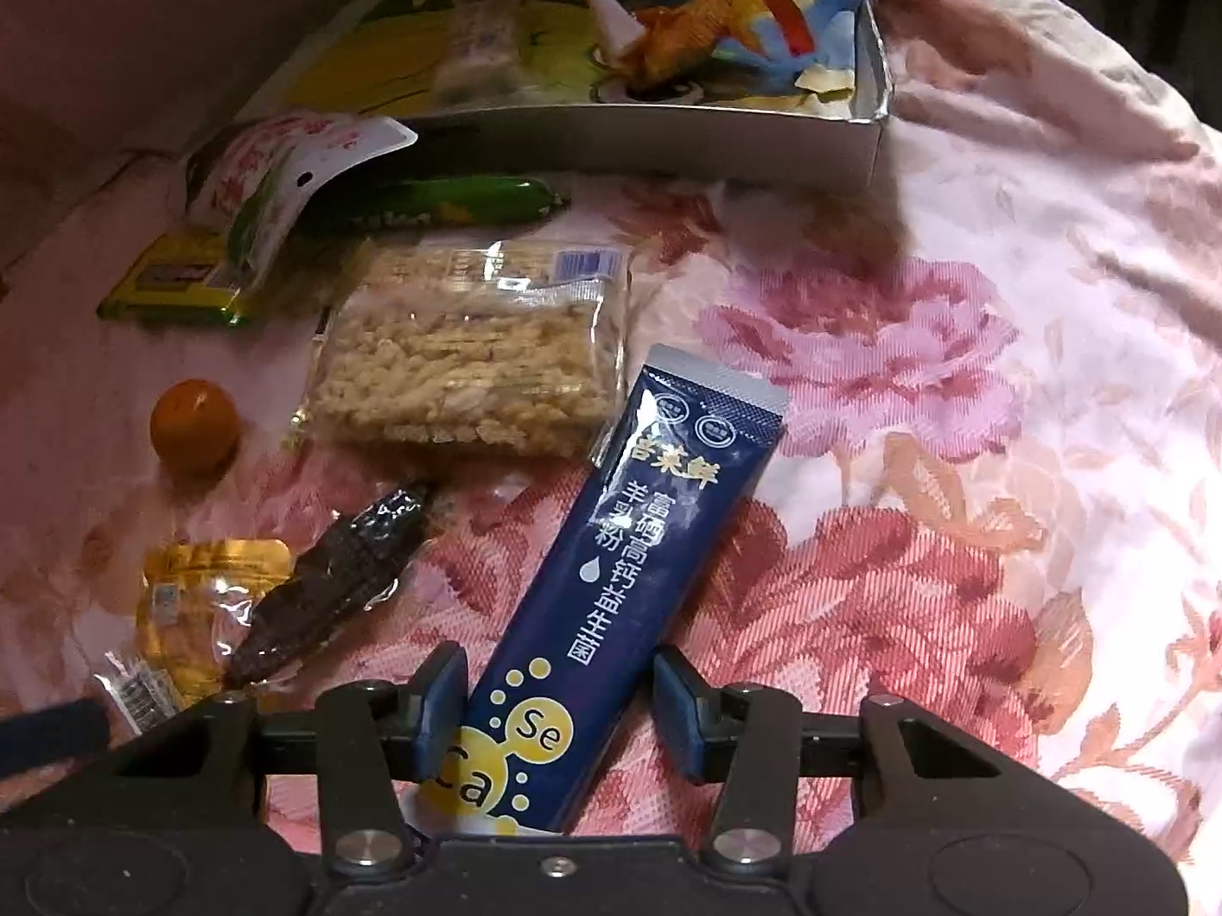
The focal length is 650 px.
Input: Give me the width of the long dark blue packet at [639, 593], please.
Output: Approx. 3.1 cm
